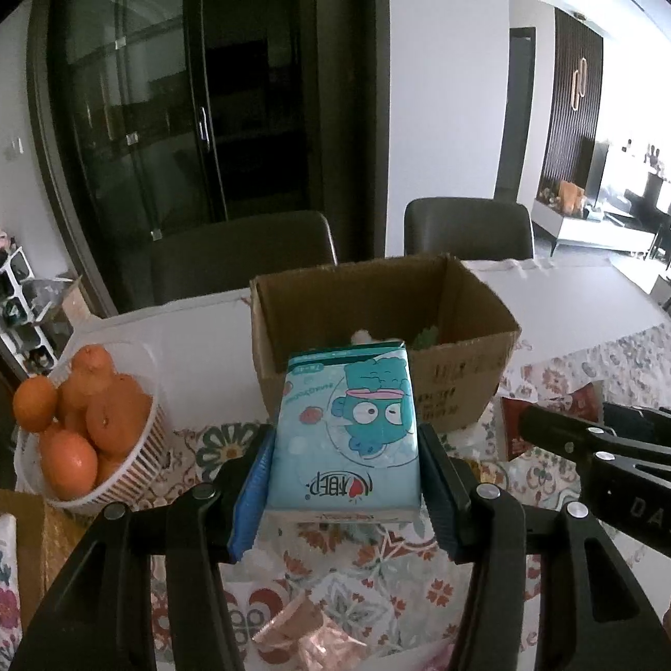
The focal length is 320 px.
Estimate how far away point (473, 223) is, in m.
0.665
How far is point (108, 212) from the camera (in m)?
1.130
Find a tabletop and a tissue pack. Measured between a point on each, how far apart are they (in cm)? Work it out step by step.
Tabletop: at (581, 320), depth ≈ 51.0 cm
Tissue pack: at (349, 434), depth ≈ 10.6 cm
Offset across the image ≈ 48.6 cm
Depth offset = 51.0 - 10.6 = 40.4 cm
Total distance = √(offset across the image² + depth offset²) = √(48.6² + 40.4²) = 63.2 cm
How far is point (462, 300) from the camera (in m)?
0.355
